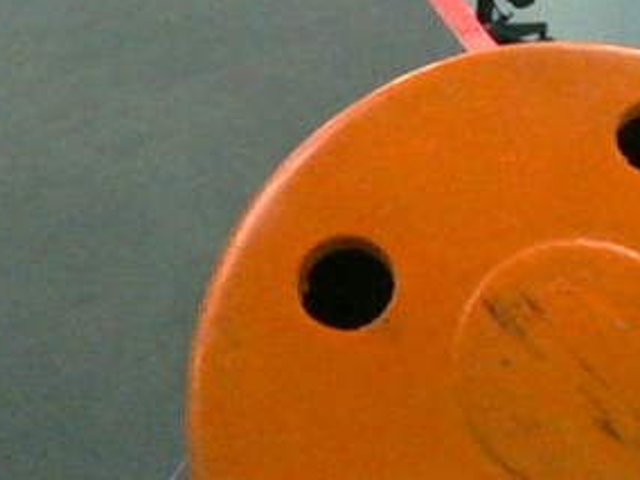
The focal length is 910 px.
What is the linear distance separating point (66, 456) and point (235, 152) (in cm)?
25.4

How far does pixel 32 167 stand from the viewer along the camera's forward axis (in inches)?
22.65

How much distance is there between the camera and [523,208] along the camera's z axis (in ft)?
0.254

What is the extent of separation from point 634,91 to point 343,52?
662mm

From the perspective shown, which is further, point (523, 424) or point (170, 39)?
point (170, 39)

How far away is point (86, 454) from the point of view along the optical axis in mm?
385

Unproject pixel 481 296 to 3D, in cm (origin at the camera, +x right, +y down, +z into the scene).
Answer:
(1.4, 0.5, 7.6)

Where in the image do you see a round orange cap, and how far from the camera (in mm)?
(587,393), 73 mm

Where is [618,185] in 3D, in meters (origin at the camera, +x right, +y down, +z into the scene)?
(0.026, -0.005, 0.077)

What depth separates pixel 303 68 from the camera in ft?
2.290

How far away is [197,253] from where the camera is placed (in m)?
0.492

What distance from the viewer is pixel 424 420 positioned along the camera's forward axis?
7.5 centimetres

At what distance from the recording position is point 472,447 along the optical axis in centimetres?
7.4

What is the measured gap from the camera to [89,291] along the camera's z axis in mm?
469

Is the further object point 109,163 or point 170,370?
point 109,163

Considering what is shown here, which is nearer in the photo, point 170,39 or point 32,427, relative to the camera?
point 32,427
